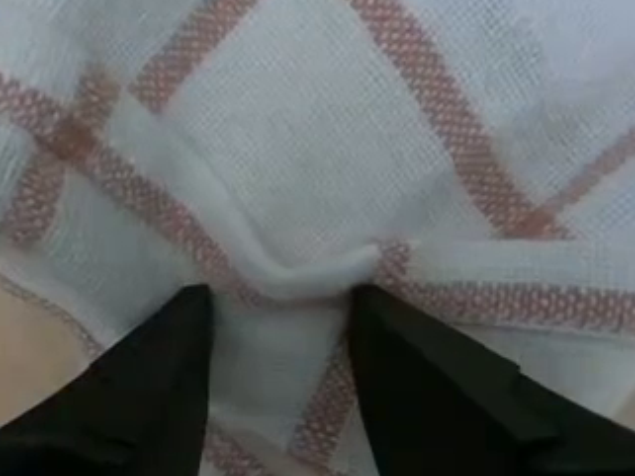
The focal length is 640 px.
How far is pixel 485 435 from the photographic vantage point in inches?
2.65

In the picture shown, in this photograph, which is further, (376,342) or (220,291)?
(220,291)

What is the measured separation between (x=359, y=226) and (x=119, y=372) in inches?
2.36

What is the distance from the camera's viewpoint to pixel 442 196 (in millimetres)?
121

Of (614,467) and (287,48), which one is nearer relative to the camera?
(614,467)

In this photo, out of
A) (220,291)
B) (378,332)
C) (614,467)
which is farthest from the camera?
(220,291)

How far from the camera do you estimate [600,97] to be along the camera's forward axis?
0.12 meters

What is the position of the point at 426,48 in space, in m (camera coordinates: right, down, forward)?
(0.019, -0.034, 0.119)

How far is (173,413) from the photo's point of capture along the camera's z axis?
69mm

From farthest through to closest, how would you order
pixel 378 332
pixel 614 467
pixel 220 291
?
pixel 220 291 > pixel 378 332 > pixel 614 467

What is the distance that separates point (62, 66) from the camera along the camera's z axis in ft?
0.33

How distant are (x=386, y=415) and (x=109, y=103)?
6.8 cm

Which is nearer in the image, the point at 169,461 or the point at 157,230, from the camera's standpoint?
the point at 169,461

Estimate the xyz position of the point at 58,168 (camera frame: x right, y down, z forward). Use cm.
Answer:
(-4.4, -1.2, 10.3)

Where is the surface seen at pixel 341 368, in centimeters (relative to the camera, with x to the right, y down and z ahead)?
(0.4, 2.4, 12.0)

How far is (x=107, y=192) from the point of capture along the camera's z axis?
4.27 inches

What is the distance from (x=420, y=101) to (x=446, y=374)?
59 mm

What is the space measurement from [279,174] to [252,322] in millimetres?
28

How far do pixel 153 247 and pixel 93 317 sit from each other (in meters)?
0.02

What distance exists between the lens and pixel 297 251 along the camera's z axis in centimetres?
12.0

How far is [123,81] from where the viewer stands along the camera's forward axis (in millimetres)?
112

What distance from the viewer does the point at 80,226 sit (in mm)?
107

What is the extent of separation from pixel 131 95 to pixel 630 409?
10.5 centimetres
